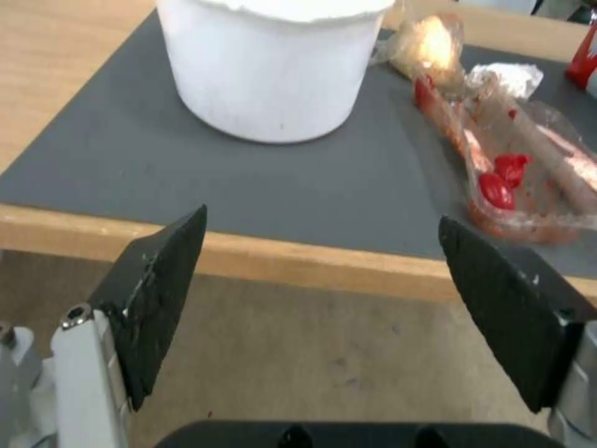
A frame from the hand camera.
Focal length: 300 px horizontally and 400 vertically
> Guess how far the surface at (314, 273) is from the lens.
21.1 cm
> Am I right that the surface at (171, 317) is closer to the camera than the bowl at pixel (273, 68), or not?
yes
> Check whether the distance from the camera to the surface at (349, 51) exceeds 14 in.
no
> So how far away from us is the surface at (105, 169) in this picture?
22.3 cm
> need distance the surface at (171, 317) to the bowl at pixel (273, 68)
16.1 cm
